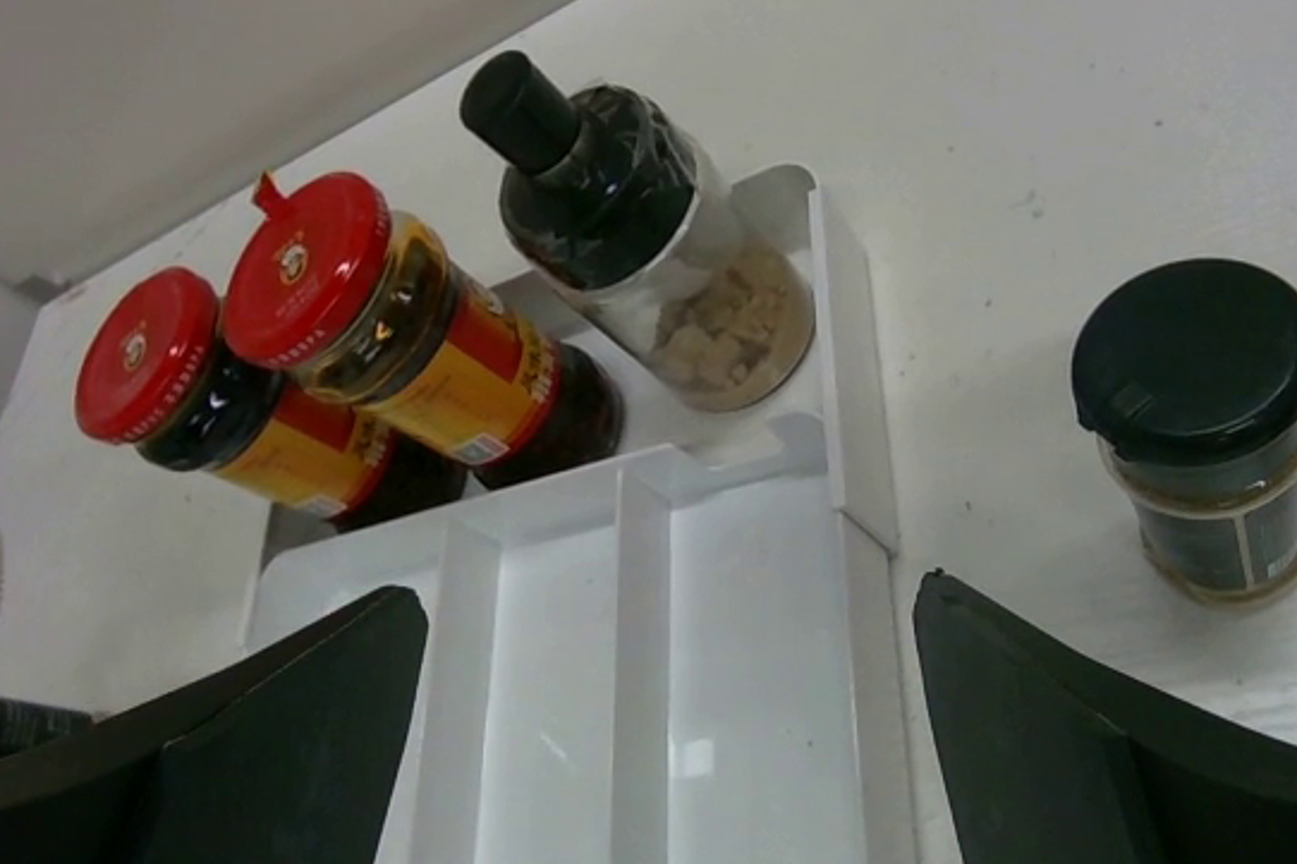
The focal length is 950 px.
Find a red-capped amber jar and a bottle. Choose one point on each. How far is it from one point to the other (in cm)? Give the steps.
Red-capped amber jar: pixel (163, 388), depth ≈ 30.1 cm
Bottle: pixel (616, 207), depth ≈ 26.0 cm
Offset across the image ≈ 15.7 cm
Depth offset = 30.1 - 26.0 = 4.1 cm
Total distance = √(offset across the image² + depth offset²) = √(15.7² + 4.1²) = 16.2 cm
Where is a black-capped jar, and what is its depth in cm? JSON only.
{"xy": [1197, 364], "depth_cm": 16.5}
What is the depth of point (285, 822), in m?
0.10
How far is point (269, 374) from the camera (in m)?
0.33
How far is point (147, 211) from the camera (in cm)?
71.2
